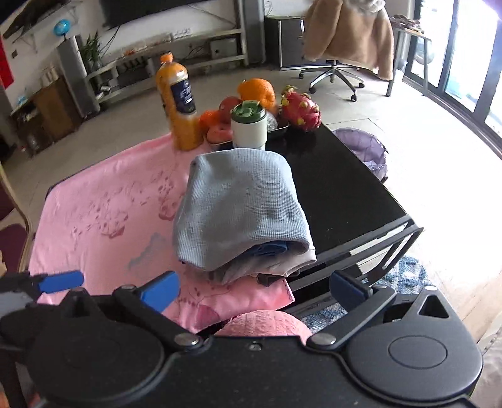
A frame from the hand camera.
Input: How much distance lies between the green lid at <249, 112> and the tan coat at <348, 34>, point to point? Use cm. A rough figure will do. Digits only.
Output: 124
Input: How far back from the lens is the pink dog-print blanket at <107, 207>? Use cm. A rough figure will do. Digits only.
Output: 53
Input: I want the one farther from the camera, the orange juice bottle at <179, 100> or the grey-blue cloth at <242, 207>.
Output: orange juice bottle
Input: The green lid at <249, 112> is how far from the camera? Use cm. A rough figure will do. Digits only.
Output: 49
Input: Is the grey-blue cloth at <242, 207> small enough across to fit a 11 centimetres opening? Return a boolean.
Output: false
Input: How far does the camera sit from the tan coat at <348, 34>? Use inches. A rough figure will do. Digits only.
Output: 42
